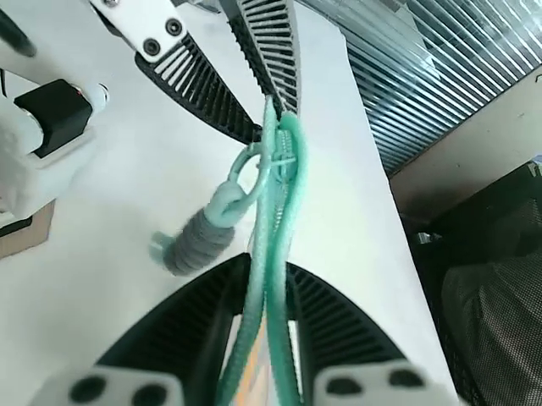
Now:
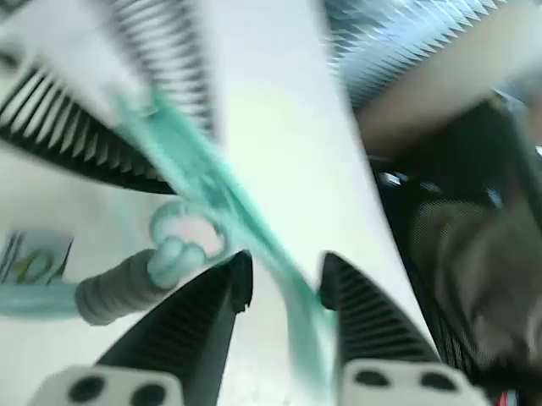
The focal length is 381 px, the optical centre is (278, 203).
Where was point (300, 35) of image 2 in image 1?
[341, 115]
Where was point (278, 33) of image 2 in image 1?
[322, 112]
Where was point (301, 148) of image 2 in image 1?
[334, 208]
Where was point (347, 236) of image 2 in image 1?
[371, 292]
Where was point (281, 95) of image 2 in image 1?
[321, 162]
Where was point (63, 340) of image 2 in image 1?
hidden
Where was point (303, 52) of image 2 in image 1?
[343, 128]
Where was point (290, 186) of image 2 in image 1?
[322, 239]
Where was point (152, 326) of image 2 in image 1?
on the gripper
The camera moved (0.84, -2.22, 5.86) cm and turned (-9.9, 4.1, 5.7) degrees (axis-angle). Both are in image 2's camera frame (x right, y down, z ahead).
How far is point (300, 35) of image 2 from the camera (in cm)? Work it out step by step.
In image 1: (341, 115)
Lens distortion: small
Without the rotation = (341, 115) rotated by (9.9, -4.1, -5.7) degrees = (303, 38)
Shift in x = 303 − 300 = 3 px, too small to triangulate
Depth ≈ 52.9 cm
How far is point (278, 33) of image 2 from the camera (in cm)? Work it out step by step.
In image 1: (322, 112)
Lens distortion: small
Without the rotation = (322, 112) rotated by (9.9, -4.1, -5.7) degrees = (283, 37)
Shift in x = 283 − 278 = 5 px, too small to triangulate
Depth ≈ 49.7 cm
